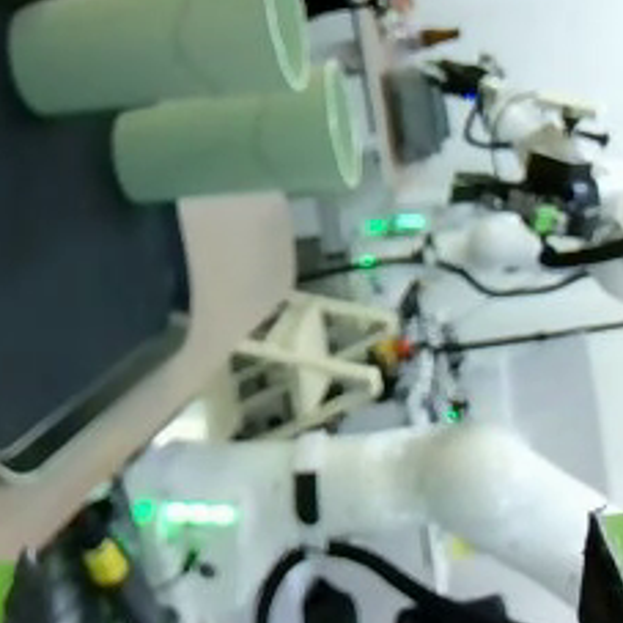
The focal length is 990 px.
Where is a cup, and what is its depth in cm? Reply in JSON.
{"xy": [212, 26], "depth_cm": 52.1}
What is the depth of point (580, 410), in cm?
258.8
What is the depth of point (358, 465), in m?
1.019
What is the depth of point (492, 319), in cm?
324.0
